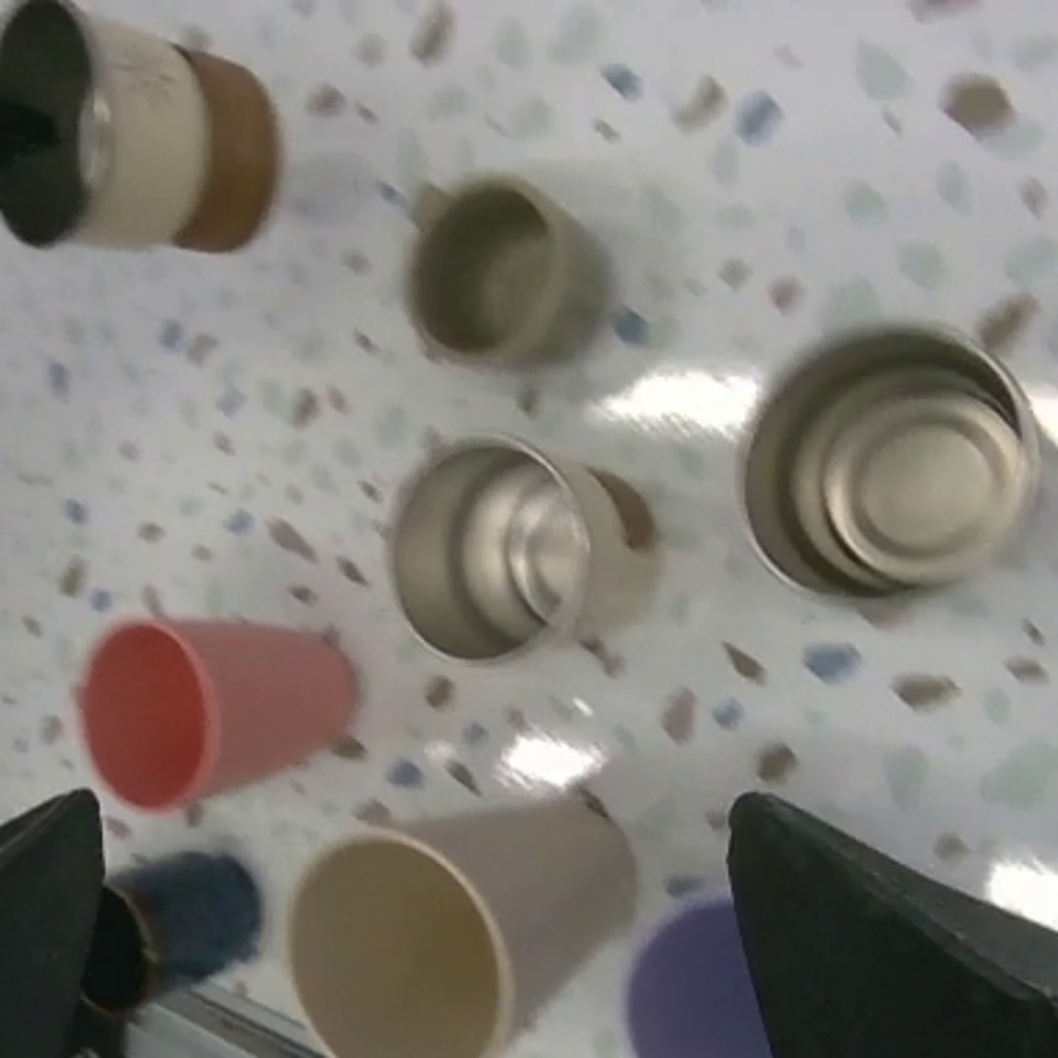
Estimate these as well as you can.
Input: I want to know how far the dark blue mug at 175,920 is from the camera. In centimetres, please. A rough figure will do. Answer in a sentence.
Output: The dark blue mug at 175,920 has a depth from the camera of 49 centimetres.
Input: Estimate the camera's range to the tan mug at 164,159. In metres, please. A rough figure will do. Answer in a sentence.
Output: Along the camera's viewing axis, the tan mug at 164,159 is 0.35 metres out.
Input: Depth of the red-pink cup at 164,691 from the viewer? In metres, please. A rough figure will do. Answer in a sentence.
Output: The z-distance from the camera to the red-pink cup at 164,691 is 0.47 metres.
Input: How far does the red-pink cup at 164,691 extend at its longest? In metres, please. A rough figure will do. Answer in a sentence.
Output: The maximum extent of the red-pink cup at 164,691 is roughly 0.12 metres.
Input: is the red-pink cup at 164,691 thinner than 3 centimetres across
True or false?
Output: false
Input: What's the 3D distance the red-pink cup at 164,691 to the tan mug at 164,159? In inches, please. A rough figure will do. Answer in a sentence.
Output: The red-pink cup at 164,691 and the tan mug at 164,159 sit about 8 inches from each other.
